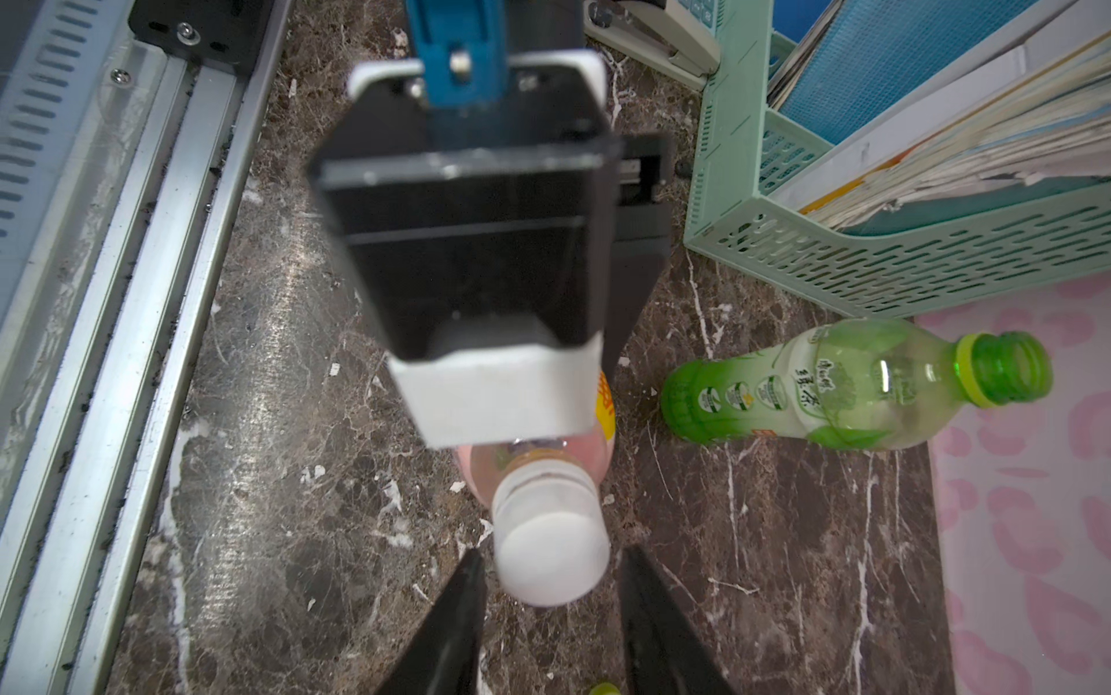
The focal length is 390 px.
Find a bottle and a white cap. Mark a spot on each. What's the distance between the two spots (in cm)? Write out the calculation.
Bottle: pixel (865, 384), depth ≈ 19.0 cm
White cap: pixel (550, 527), depth ≈ 9.2 cm
Gap across the image ≈ 15.6 cm
Depth gap = 19.0 - 9.2 = 9.8 cm
Straight-line distance = √(gap across the image² + depth gap²) = √(15.6² + 9.8²) = 18.4 cm
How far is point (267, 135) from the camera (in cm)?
28.8
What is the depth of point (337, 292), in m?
0.285
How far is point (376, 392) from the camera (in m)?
0.282
